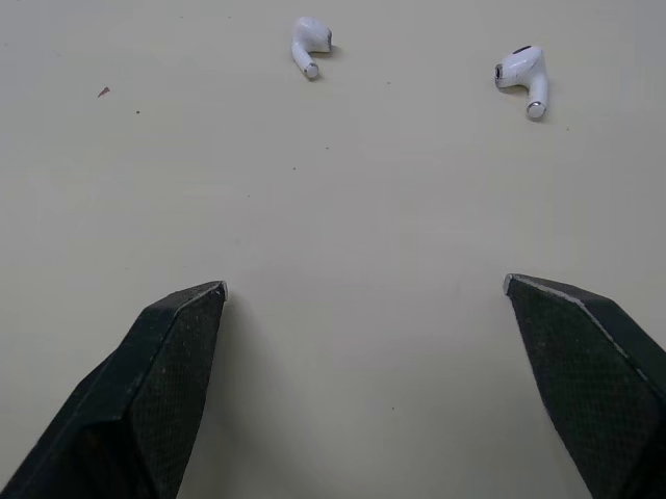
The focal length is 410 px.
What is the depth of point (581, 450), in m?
0.072
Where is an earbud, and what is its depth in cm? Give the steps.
Pixel: (523, 68)
Opposite edges: (495, 82), (547, 82)
Apparent size = 547 - 495 = 52 px
True size ≈ 1.7 cm
Depth = focal length × true size / apparent size = 410 × 1.7 / 52 = 13.4 cm
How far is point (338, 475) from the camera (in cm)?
8.5
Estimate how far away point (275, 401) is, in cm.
9.3
